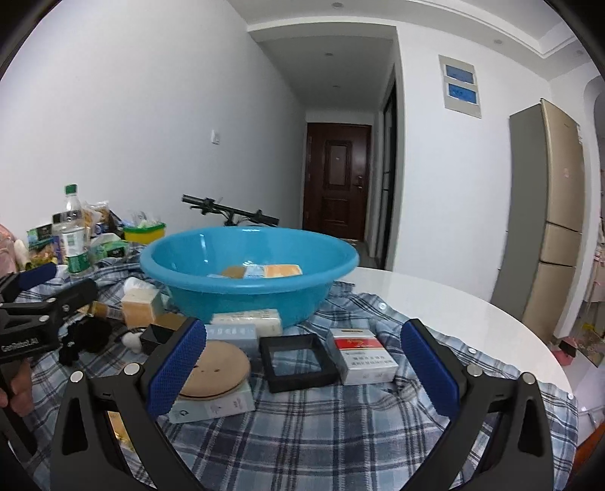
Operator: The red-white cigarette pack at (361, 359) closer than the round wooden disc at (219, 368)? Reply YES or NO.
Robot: NO
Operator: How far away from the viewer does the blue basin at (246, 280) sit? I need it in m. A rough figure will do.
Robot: It's about 0.22 m away.
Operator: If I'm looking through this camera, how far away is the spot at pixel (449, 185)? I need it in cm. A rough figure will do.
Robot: Estimated at 134 cm.
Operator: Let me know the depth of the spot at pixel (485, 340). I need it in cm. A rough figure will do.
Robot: Estimated at 26 cm.
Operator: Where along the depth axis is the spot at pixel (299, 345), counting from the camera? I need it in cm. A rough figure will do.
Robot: About 26 cm.
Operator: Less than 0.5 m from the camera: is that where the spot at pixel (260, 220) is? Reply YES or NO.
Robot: NO
